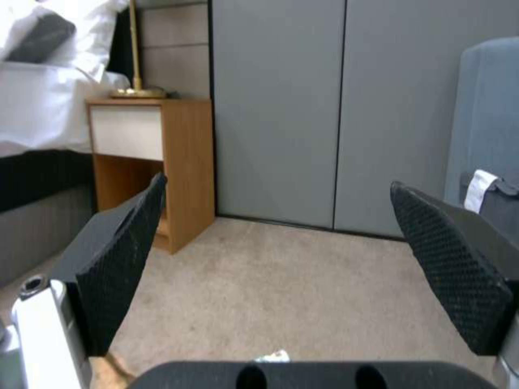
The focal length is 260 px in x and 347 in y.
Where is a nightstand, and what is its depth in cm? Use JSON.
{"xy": [143, 138], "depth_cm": 95.0}
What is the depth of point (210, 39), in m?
1.162
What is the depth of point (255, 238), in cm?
110.3
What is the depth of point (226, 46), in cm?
114.6
